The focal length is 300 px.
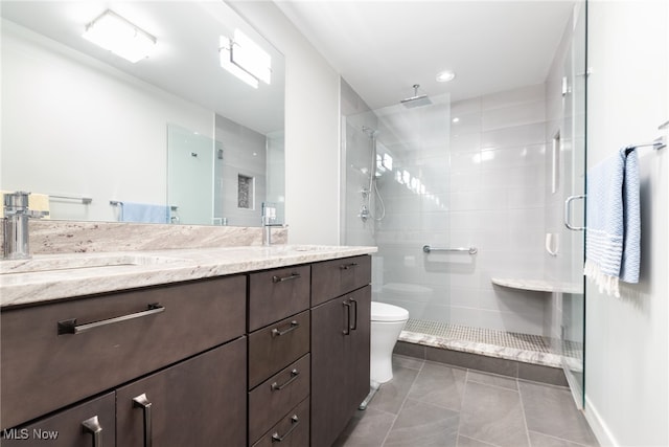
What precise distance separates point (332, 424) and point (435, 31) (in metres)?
2.41

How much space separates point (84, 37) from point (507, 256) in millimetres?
3256

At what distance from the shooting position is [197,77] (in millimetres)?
1417

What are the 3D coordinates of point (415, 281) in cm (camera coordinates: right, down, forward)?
(77, 54, 282)

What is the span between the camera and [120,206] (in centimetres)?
110

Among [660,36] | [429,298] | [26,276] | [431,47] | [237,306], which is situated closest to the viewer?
[26,276]

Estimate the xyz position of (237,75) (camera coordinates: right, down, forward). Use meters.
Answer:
(-0.53, -0.81, 1.64)

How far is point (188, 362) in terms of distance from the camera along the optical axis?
680mm

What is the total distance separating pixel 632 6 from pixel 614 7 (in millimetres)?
205

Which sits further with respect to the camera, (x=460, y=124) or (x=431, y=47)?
(x=460, y=124)

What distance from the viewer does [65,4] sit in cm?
98

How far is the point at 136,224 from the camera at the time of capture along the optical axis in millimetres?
1148

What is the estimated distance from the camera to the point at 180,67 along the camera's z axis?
1.34m

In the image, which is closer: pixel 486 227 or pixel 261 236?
pixel 261 236

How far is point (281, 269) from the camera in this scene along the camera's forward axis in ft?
3.25

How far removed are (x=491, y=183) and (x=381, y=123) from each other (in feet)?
4.08

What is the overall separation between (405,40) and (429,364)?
7.94ft

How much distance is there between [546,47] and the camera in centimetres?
221

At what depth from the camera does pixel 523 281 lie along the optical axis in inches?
107

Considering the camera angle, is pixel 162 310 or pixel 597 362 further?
pixel 597 362

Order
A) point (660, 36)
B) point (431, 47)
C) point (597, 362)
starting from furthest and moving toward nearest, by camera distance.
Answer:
point (431, 47), point (597, 362), point (660, 36)

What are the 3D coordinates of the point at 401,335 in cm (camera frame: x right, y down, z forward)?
(57, 95, 252)

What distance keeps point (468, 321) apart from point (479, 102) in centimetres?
221
